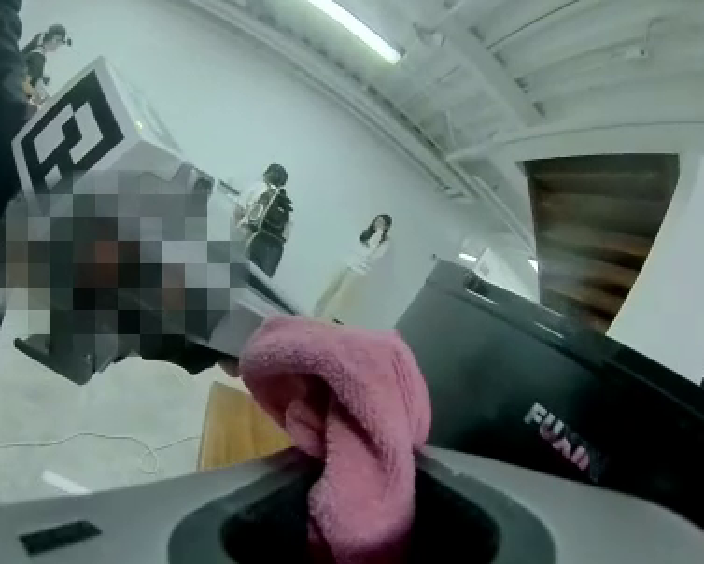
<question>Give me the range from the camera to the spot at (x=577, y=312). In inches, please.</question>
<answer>91.1</answer>
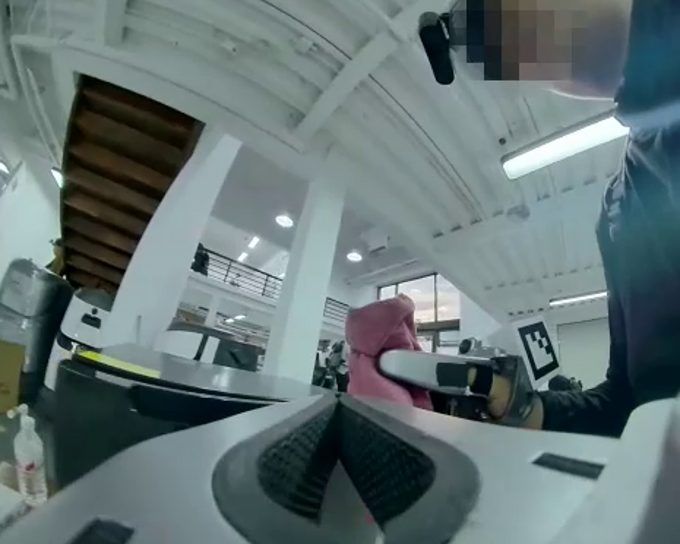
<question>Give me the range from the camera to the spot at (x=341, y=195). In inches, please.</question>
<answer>66.9</answer>
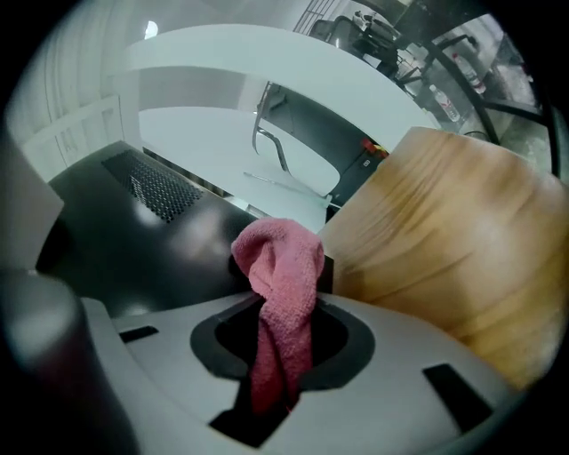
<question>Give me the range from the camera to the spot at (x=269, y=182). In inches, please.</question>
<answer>50.4</answer>
